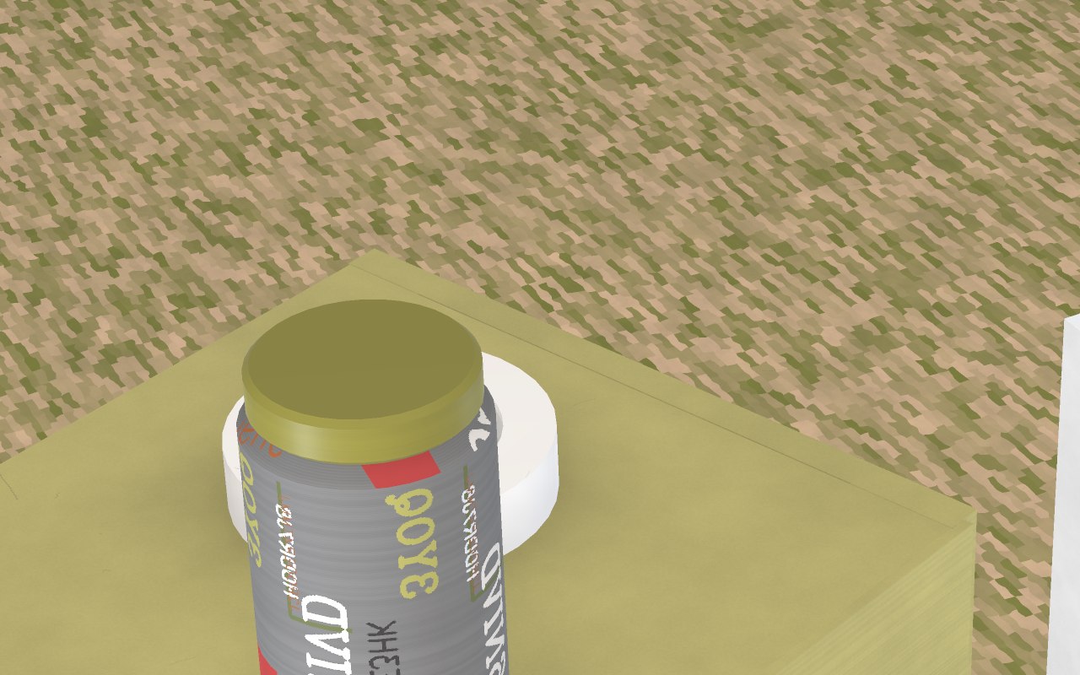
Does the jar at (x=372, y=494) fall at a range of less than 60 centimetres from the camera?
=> Nope.
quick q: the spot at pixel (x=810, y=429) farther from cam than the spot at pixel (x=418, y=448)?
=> Yep.
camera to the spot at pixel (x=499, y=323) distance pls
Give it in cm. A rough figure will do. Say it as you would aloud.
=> One hundred twenty-six centimetres.
